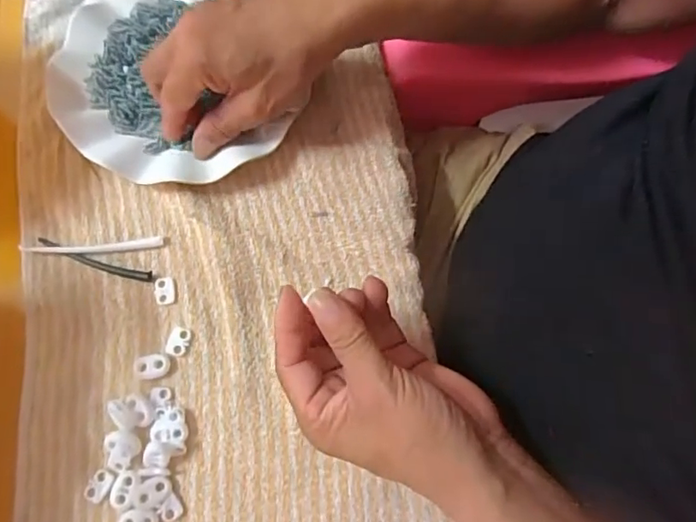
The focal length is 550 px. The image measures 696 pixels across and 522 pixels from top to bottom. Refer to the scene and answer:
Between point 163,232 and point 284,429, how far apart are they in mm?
159

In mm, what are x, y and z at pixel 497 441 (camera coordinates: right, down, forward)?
(78, 93, 282)

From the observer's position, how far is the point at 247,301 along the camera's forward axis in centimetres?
36.5

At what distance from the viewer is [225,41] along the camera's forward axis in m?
0.33

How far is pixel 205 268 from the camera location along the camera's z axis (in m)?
0.37

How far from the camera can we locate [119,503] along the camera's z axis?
0.32 metres

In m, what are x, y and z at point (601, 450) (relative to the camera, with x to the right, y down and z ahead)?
(0.139, 0.104, 0.298)

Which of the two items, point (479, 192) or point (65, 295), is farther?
point (479, 192)

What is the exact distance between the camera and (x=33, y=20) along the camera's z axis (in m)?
0.43

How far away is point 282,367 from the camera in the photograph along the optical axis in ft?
0.97

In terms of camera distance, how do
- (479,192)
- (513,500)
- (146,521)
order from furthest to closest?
1. (479,192)
2. (146,521)
3. (513,500)

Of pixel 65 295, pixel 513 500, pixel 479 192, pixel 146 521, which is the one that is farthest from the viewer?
pixel 479 192

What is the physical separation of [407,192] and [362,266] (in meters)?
0.07

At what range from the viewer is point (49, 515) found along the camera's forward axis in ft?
1.08

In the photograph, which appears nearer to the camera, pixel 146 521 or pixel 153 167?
pixel 146 521

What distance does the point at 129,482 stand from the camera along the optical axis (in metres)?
0.33

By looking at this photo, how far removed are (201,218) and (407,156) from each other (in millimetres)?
159

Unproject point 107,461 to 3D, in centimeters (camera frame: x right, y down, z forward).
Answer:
(-14.5, 12.1, 33.0)

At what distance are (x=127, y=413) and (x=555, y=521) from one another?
0.816ft

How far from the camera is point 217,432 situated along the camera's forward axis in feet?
1.12

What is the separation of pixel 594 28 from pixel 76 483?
0.47 m

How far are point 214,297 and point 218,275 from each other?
0.050 ft

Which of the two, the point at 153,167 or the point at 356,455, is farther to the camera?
the point at 153,167
